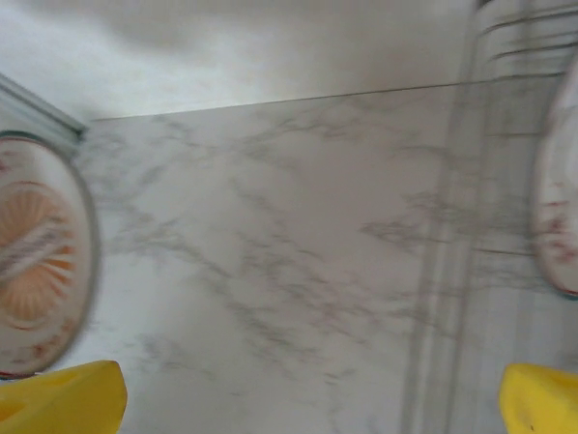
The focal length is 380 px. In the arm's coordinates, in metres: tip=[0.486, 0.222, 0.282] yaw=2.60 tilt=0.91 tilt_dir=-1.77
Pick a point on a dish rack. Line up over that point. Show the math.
Dish rack: at (474, 332)
Going straight down, the gripper lands at: (439, 394)
Error right in the image ~ 0.034 m
Error up in the image ~ 0.047 m
Image right, in the arm's axes = (cos(yaw), sin(yaw)) = (cos(2.60), sin(2.60)) = (-0.857, 0.516)
Image up, in the arm's axes = (-sin(yaw), cos(yaw)) = (-0.516, -0.857)
Move = error right * image right + error up * image up = 0.034 * (-0.857, 0.516) + 0.047 * (-0.516, -0.857) = (-0.053, -0.023) m
New position = tip + move = (0.486, 0.222) + (-0.053, -0.023) = (0.433, 0.199) m
Length of the move = sqrt((-0.053)**2 + (-0.023)**2) = 0.058 m
Lined up before the move (within 0.02 m)? 0.058 >= 0.02, so no
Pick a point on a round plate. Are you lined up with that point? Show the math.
Round plate: at (48, 224)
Going straight down, the gripper lands at: (439, 394)
Error right in the image ~ -0.267 m
Error up in the image ~ 0.123 m
Image right, in the arm's axes = (cos(yaw), sin(yaw)) = (cos(2.60), sin(2.60)) = (-0.857, 0.516)
Image up, in the arm's axes = (-sin(yaw), cos(yaw)) = (-0.516, -0.857)
Move = error right * image right + error up * image up = -0.267 * (-0.857, 0.516) + 0.123 * (-0.516, -0.857) = (0.165, -0.243) m
New position = tip + move = (0.486, 0.222) + (0.165, -0.243) = (0.651, -0.021) m
Length of the move = sqrt(0.165**2 + (-0.243)**2) = 0.294 m
Lined up (within 0.02 m)? 0.294 >= 0.02, so no
